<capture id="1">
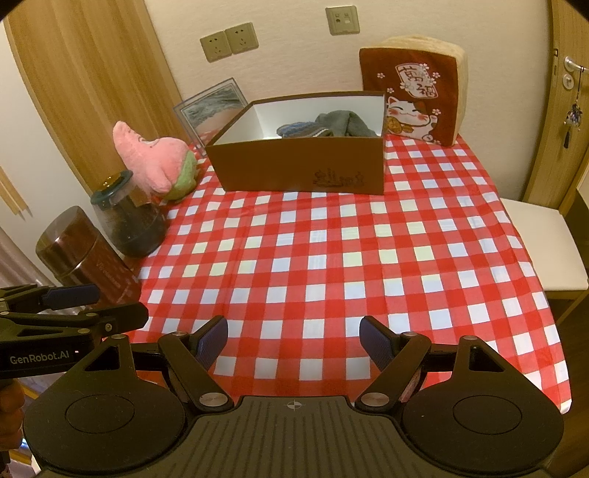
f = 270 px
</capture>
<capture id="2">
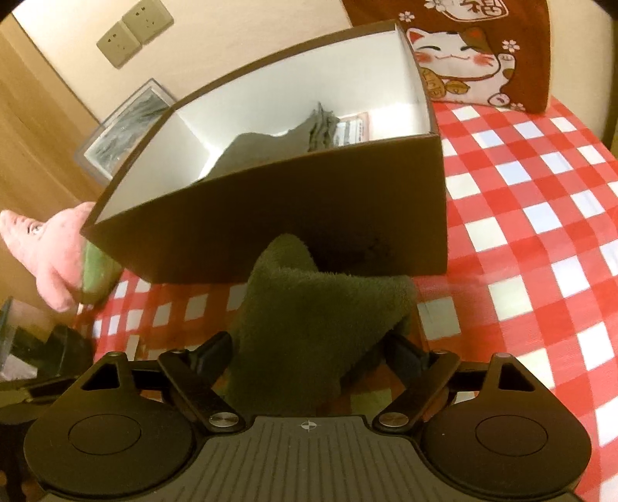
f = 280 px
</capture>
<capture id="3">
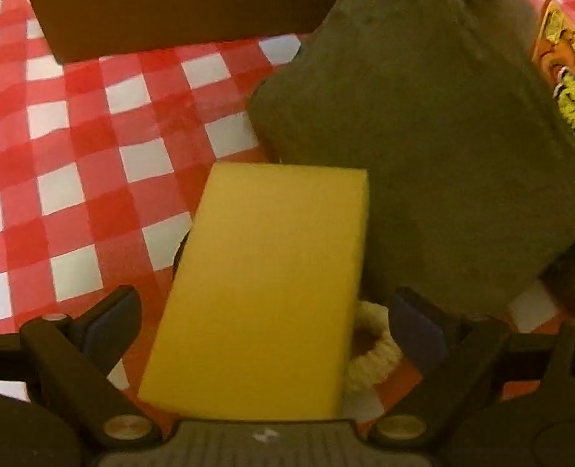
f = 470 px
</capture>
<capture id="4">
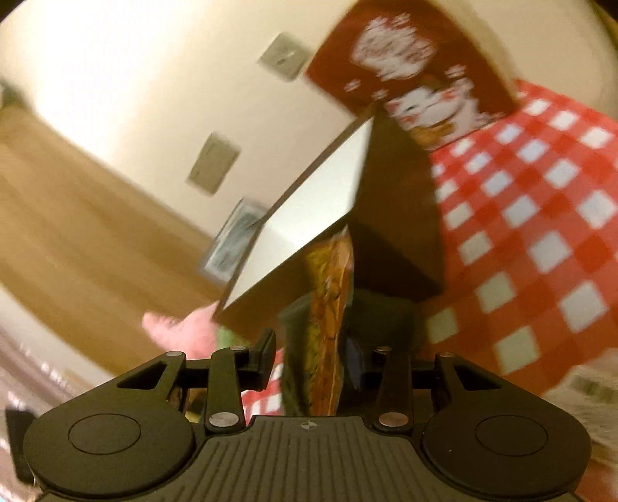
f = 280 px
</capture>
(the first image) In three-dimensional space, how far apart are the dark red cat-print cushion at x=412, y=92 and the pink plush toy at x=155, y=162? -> It's about 23.1 inches.
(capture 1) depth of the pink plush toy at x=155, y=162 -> Depth: 20.5 inches.
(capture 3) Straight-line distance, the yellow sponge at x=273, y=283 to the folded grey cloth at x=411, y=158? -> My estimate is 3.9 inches.
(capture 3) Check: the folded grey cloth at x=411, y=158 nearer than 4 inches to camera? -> No
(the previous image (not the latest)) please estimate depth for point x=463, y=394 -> Close to 2.8 inches.
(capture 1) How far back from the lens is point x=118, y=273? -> It's roughly 15.5 inches from the lens.
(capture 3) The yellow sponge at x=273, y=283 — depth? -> Looks like 6.8 inches.
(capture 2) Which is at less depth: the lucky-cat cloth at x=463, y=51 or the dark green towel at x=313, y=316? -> Looks like the dark green towel.
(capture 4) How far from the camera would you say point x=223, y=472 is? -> Around 1.6 inches.
